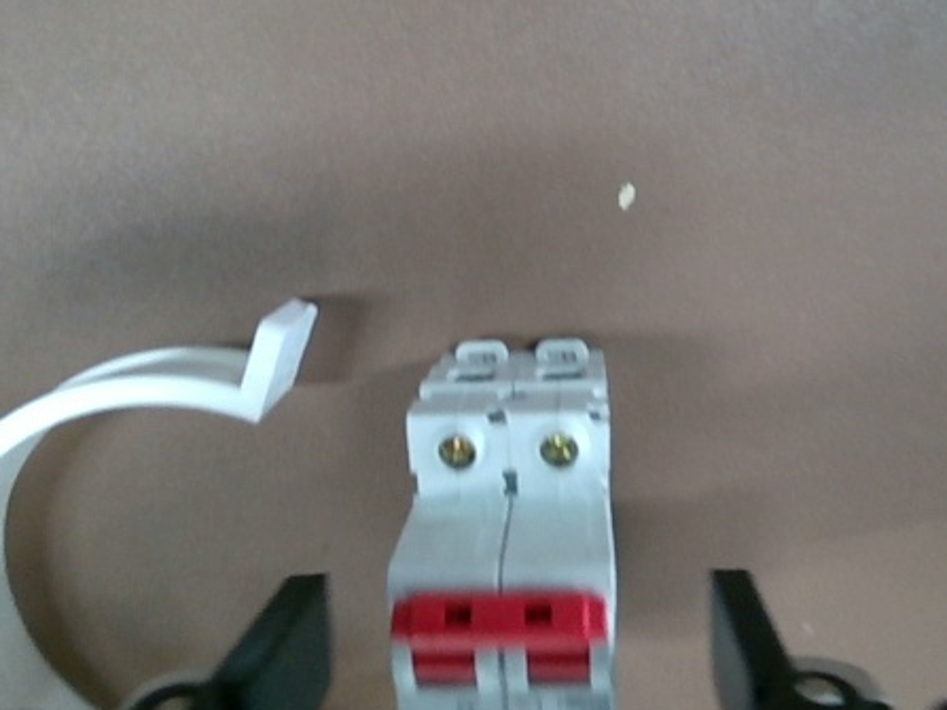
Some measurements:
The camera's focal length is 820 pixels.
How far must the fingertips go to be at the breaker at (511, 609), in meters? 0.042 m
